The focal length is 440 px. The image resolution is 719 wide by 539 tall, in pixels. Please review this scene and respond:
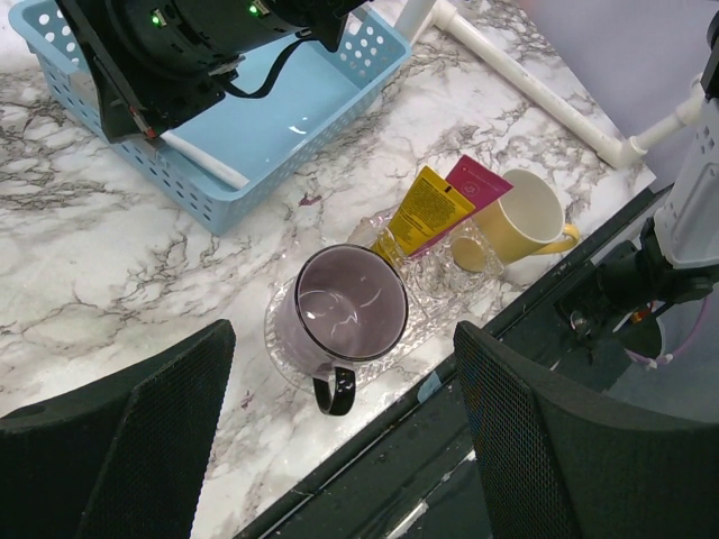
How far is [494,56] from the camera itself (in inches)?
25.13

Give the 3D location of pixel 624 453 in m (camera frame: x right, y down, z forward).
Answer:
(0.031, 0.021, 0.052)

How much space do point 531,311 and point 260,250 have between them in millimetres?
315

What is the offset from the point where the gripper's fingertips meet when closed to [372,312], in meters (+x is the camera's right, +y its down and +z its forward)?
(0.015, 0.013, 0.224)

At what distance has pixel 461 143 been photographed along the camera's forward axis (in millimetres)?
568

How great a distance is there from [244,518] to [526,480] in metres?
0.300

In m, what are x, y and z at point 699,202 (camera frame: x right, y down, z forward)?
(0.271, -0.058, 0.351)

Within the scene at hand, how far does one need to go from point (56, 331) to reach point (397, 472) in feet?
0.954

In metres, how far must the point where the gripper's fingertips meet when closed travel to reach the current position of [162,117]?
0.187

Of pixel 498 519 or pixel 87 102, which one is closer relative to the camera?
pixel 498 519

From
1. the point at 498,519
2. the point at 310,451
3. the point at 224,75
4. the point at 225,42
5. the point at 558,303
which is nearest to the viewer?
the point at 498,519

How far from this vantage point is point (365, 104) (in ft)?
1.582

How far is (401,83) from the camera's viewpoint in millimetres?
568

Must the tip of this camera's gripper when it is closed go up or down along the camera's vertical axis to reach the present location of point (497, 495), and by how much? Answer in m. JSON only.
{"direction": "down", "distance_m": 0.033}

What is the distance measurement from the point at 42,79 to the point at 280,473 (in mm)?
398

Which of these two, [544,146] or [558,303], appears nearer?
[558,303]

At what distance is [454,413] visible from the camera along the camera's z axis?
421mm

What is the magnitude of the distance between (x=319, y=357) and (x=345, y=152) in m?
0.263

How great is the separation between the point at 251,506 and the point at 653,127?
693 millimetres

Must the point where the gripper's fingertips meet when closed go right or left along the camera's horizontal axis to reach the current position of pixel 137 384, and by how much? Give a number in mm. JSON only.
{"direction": "left", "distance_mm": 40}

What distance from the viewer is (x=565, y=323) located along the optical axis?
1.706 feet

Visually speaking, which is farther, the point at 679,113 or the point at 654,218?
the point at 679,113

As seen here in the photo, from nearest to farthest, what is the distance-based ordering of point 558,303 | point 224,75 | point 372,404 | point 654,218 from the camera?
point 224,75
point 372,404
point 654,218
point 558,303

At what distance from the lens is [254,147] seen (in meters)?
0.442

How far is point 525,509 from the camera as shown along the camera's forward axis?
85 mm

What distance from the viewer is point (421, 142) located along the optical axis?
54.1 centimetres

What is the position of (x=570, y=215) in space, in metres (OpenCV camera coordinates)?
(0.284, -0.083, 0.601)
